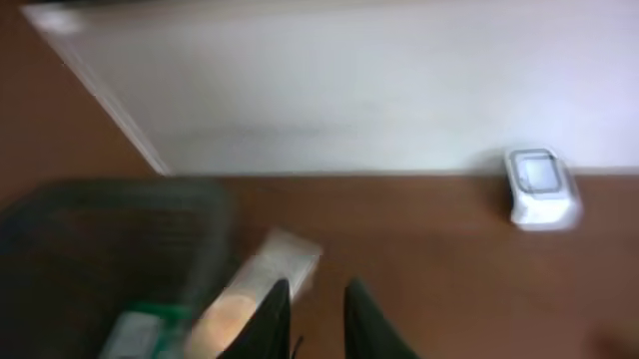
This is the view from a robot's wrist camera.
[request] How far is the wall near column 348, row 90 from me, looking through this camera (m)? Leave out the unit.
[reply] 0.58
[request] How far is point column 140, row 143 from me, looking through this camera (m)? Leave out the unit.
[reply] 0.74
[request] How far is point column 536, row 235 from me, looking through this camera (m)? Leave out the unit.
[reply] 0.57
